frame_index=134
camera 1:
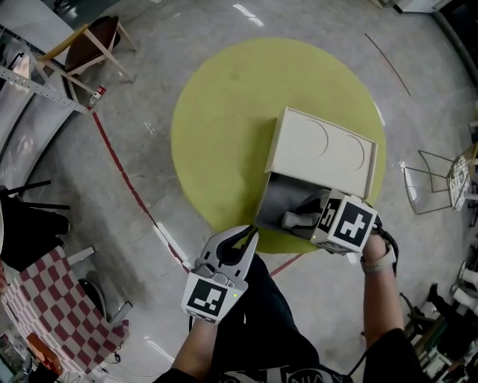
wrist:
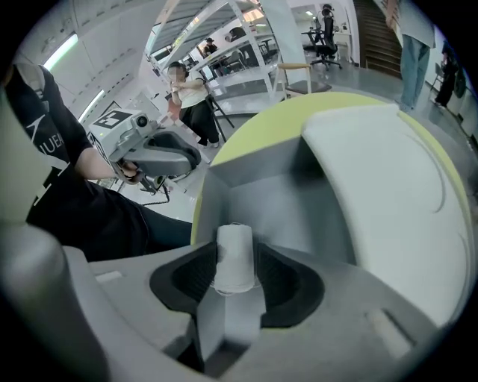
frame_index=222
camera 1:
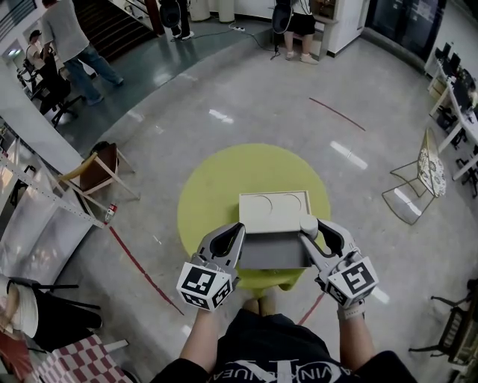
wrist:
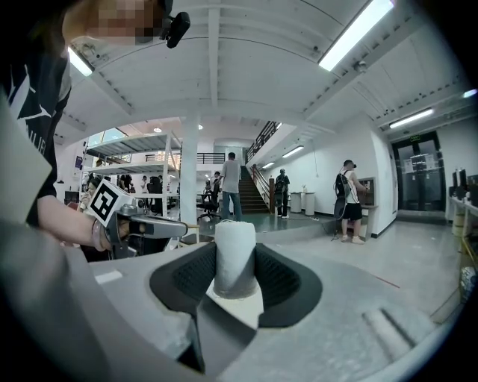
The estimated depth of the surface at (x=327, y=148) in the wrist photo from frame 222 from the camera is 280.9 cm.
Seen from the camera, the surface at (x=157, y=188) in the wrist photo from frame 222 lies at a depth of 230.6 cm.
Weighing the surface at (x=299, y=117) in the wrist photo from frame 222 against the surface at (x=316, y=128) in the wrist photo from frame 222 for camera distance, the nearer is the surface at (x=299, y=117) in the wrist photo from frame 222.
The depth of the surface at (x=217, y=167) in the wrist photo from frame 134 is 14.5 cm.
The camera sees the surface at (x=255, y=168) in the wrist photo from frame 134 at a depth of 14.5 cm.
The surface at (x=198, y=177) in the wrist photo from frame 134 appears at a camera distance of 150.9 cm.
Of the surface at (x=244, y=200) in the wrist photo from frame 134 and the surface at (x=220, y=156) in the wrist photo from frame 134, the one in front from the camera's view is the surface at (x=244, y=200) in the wrist photo from frame 134.
